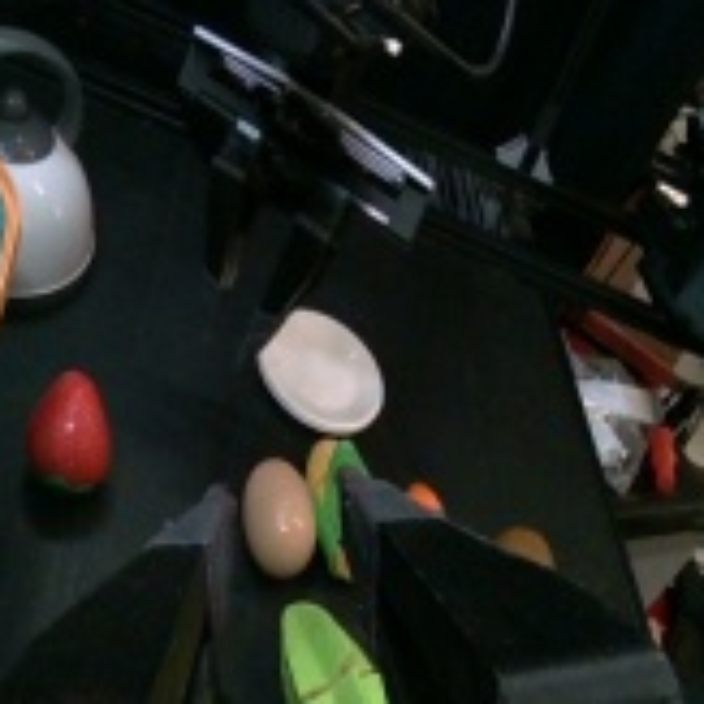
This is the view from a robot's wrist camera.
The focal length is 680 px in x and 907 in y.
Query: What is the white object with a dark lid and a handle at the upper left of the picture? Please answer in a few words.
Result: A kettle
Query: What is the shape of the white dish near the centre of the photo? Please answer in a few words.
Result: Oval and shallow
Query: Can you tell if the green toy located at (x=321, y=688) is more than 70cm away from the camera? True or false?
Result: false
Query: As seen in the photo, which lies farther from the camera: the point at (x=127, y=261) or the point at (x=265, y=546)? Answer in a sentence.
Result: The point at (x=127, y=261), it's more distant.
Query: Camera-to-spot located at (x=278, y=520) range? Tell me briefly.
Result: Somewhere near 38.2cm.
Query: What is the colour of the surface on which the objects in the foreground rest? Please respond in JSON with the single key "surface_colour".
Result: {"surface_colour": "black"}
